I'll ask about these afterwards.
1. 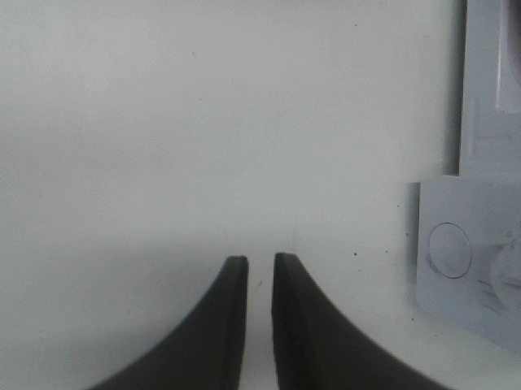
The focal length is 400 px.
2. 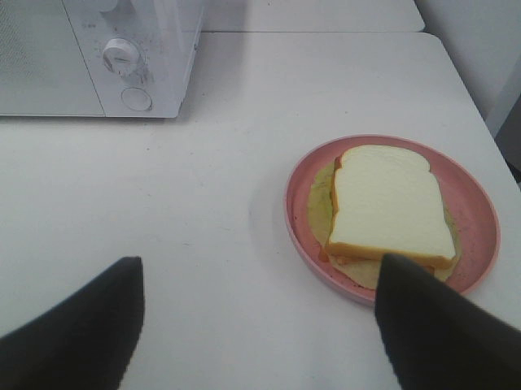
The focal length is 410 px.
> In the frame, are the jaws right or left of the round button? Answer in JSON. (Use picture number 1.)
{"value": "left"}
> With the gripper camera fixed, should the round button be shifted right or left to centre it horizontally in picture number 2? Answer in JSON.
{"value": "right"}
